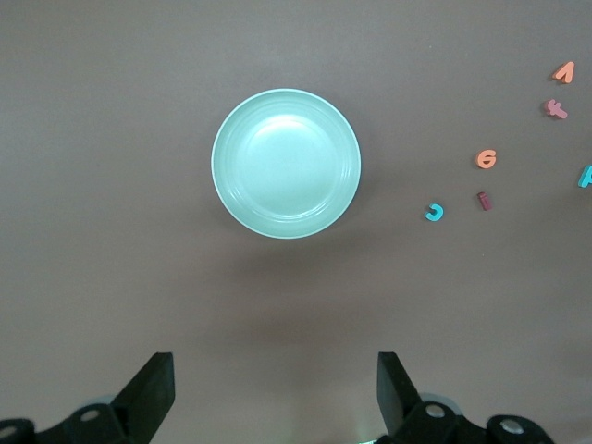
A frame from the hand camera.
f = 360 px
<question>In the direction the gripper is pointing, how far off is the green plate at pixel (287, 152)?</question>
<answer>Approx. 33.7 centimetres.</answer>
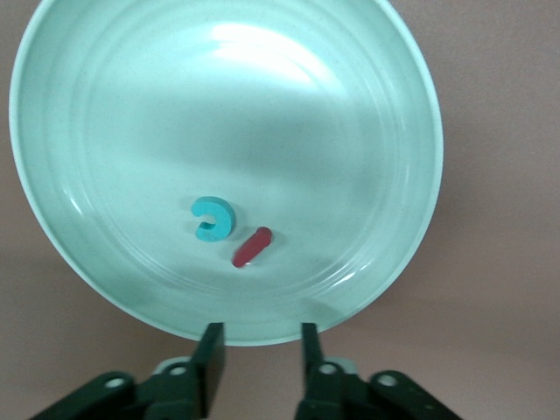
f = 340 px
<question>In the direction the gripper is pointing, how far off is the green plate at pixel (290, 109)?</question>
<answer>Approx. 0.9 centimetres.</answer>
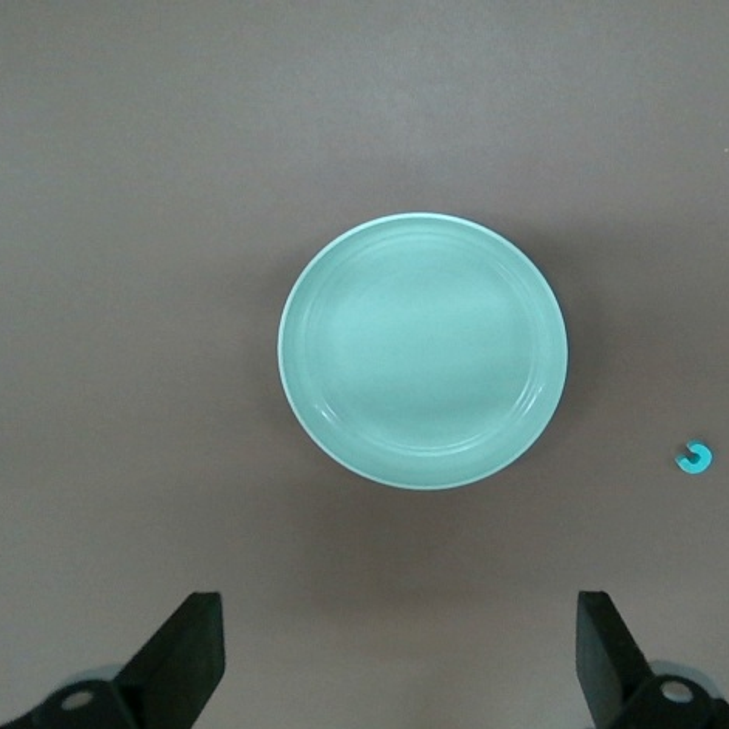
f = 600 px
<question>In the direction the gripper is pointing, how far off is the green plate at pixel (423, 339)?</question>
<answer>Approx. 27.0 centimetres.</answer>
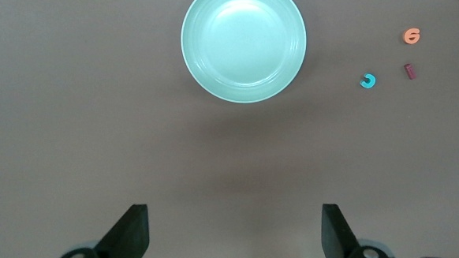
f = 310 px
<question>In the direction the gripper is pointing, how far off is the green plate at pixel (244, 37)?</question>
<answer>Approx. 34.8 centimetres.</answer>
